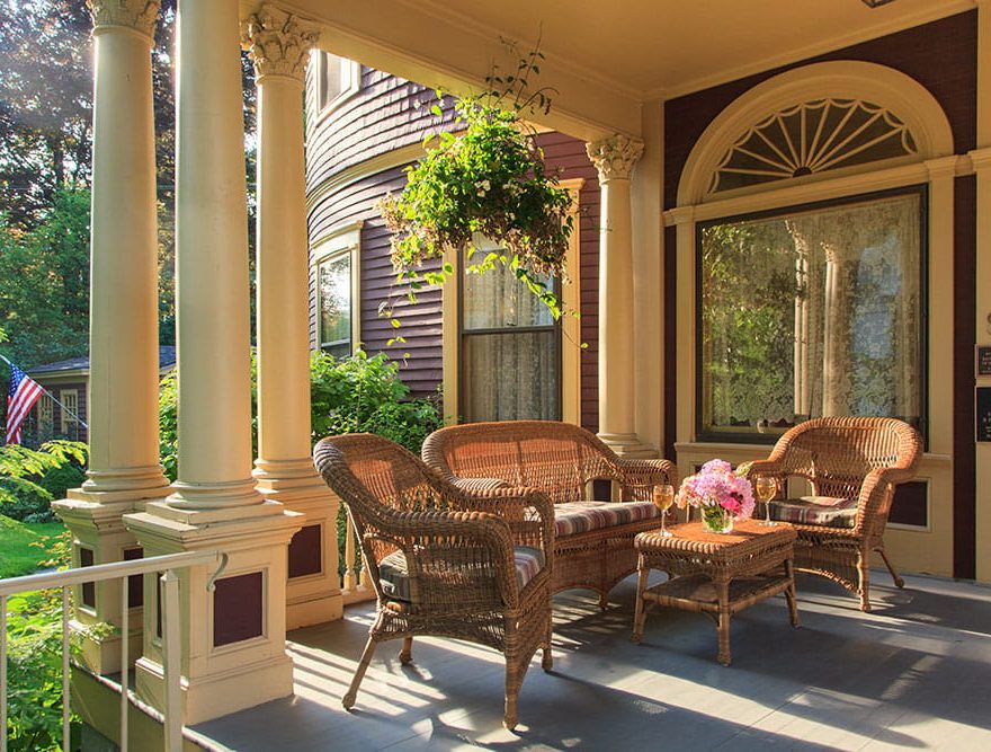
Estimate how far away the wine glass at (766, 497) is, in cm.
385.7
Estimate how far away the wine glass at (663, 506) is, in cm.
357.8
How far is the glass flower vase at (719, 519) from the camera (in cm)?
350.0
